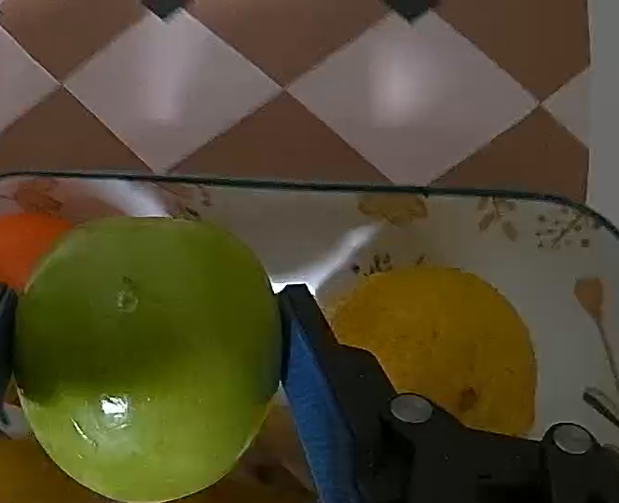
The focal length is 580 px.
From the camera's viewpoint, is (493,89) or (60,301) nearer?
(60,301)

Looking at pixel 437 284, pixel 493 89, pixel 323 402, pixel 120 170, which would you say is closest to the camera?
pixel 323 402

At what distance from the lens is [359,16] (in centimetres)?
17.0

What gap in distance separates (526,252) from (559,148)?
37mm

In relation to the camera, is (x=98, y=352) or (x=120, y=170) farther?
(x=120, y=170)

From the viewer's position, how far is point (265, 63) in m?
0.177

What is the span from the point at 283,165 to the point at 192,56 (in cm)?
4.7

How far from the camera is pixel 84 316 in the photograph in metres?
0.093

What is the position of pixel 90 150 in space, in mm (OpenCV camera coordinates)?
(-76, -35, 190)

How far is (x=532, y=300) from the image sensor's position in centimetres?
16.5

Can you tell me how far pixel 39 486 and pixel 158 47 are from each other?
0.150 m

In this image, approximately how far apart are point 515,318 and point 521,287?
4.0cm

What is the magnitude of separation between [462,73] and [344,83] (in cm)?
3.8

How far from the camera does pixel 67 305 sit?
9.4cm

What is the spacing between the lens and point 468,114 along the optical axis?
0.171 meters

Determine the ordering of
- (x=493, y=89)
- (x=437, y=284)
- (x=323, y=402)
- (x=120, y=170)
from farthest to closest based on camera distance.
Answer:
(x=120, y=170)
(x=493, y=89)
(x=437, y=284)
(x=323, y=402)

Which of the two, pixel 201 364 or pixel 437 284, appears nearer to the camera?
pixel 201 364

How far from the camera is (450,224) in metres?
0.155

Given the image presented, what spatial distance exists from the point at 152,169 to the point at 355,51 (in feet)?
0.256

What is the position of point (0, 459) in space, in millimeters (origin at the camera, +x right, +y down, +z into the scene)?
(-88, 68, 151)

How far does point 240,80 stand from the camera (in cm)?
17.9

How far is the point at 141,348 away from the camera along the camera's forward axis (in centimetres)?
9.2

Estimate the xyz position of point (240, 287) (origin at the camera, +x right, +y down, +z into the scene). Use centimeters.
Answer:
(-1.2, 0.6, 10.3)
